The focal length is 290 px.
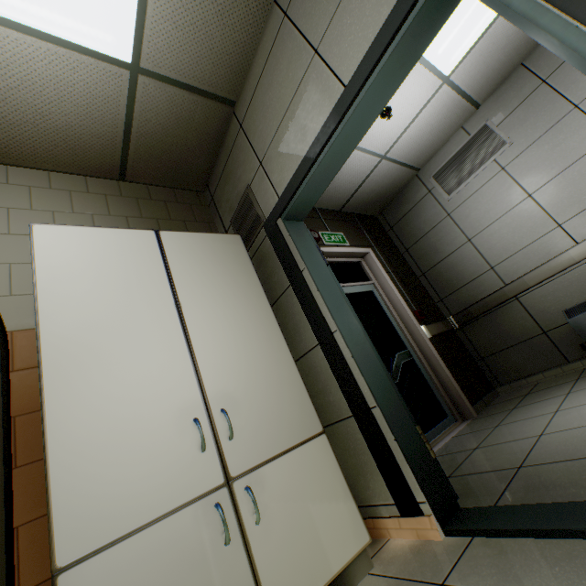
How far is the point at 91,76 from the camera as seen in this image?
2.02m

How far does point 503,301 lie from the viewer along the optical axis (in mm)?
3822

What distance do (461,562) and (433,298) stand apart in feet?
12.6

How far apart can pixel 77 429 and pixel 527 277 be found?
4.52 metres

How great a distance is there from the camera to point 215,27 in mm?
2059

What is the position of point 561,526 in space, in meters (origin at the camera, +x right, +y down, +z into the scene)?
(0.99, 0.86, 1.08)

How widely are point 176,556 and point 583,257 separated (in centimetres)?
441

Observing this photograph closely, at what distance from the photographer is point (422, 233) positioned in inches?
182

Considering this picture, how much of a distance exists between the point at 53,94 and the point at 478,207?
15.2ft

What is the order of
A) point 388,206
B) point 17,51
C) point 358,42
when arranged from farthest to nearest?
1. point 388,206
2. point 17,51
3. point 358,42

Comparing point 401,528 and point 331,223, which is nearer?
point 401,528

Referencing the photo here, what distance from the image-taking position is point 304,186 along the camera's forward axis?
6.53 feet

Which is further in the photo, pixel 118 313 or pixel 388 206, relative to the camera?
pixel 388 206

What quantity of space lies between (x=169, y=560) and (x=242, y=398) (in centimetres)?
65

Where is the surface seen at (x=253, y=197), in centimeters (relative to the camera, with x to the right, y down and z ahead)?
(-33, -80, 246)

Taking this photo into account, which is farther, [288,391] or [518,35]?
[518,35]

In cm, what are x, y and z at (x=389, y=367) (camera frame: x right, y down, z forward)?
(113, 87, 343)

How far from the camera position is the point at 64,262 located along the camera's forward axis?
4.81 feet

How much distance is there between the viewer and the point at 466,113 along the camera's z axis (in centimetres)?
388

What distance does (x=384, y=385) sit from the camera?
69.4 inches

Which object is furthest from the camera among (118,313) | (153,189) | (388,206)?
(388,206)

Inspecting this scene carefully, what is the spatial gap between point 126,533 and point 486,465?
214 cm

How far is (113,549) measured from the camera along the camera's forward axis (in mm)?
1009
